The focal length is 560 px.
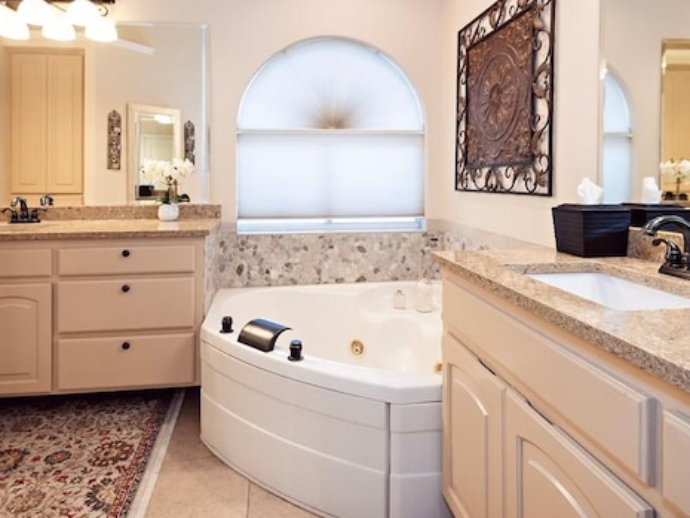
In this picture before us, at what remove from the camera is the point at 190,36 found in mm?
3265

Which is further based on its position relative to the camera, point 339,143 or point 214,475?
point 339,143

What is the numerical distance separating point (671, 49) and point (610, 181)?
469 millimetres

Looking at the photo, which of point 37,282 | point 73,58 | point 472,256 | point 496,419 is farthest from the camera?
point 73,58

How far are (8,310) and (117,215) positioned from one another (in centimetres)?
79

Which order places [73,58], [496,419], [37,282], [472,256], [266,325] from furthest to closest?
1. [73,58]
2. [37,282]
3. [266,325]
4. [472,256]
5. [496,419]

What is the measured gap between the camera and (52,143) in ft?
10.5

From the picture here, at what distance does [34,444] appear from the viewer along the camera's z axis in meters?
2.52

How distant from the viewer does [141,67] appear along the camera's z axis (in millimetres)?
3248

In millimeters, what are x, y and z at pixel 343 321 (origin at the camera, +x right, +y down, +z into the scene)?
(-4, 335, 3060)

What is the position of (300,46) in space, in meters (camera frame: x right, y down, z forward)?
(-0.26, -1.28, 3.38)

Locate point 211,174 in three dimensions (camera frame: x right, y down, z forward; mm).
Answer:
(-778, -499, 3341)

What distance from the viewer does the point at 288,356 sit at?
6.71 ft

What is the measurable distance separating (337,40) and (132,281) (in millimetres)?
1837

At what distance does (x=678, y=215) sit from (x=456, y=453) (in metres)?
0.92

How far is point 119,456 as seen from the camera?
2.41 m

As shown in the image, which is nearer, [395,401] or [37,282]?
[395,401]

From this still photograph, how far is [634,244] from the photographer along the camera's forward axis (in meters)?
1.66

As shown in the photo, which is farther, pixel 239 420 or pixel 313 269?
pixel 313 269

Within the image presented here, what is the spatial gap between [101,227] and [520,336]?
228 cm

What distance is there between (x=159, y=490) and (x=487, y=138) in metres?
2.04

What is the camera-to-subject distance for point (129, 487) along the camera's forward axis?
2.16 meters

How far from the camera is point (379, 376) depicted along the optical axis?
182 centimetres
